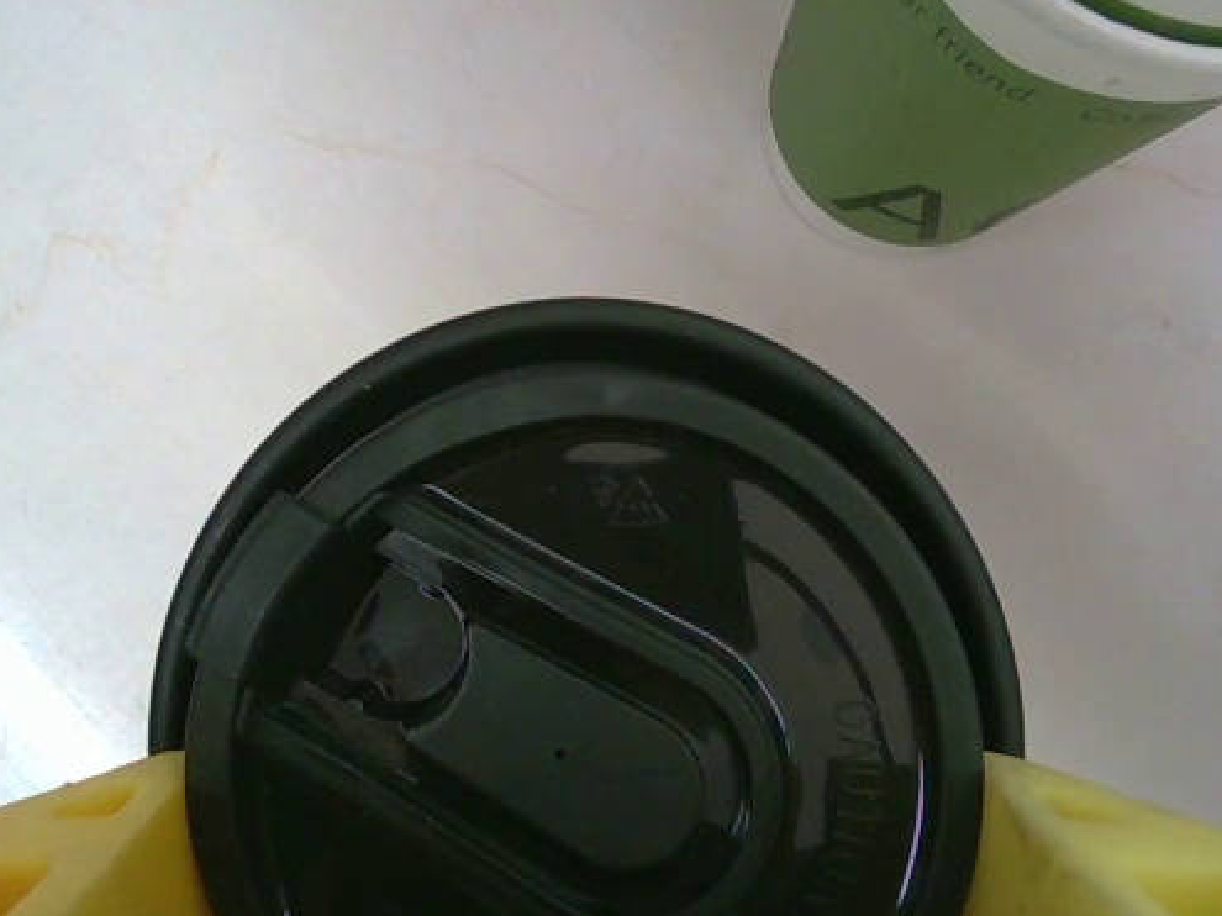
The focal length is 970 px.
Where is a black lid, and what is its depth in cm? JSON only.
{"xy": [581, 685], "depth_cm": 8.6}
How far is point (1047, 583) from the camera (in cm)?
22.7
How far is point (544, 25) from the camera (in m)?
0.23
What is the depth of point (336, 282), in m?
0.22
